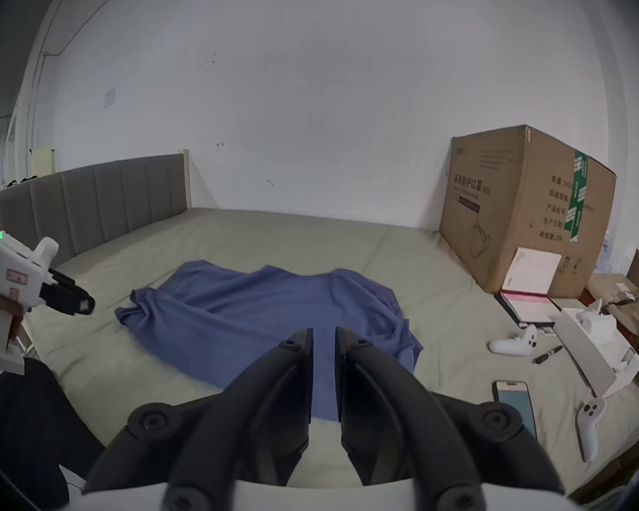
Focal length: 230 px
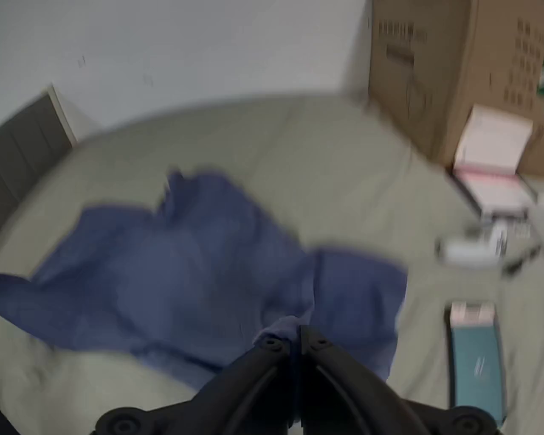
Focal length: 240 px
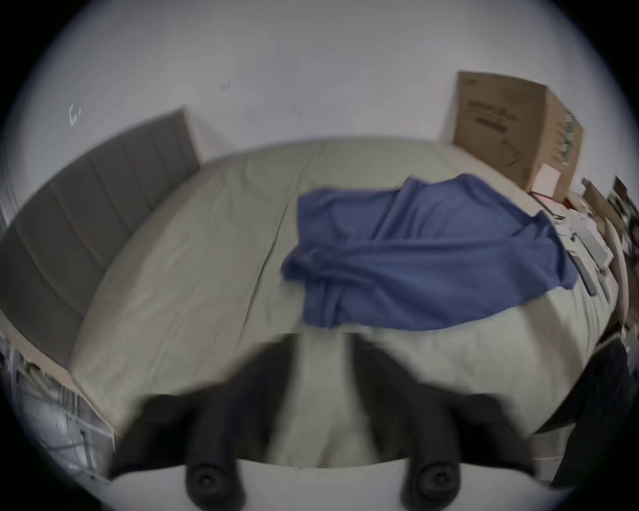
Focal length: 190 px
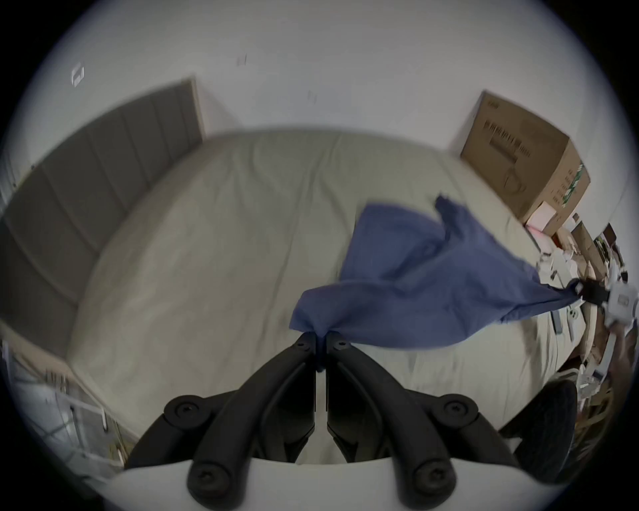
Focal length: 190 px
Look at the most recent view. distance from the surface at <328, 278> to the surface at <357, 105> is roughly 89.6cm
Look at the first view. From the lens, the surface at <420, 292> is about 56.2cm away.
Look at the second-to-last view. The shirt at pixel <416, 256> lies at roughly 24.0cm from the camera.
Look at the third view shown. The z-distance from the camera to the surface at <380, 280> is 20.0cm.
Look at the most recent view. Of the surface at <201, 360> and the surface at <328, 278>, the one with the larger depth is the surface at <328, 278>.
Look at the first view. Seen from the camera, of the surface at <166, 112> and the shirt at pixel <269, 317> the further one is the surface at <166, 112>.
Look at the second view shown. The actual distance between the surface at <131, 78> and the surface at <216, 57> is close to 40.6cm.
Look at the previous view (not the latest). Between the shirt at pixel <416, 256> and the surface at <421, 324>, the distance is 9.5cm.
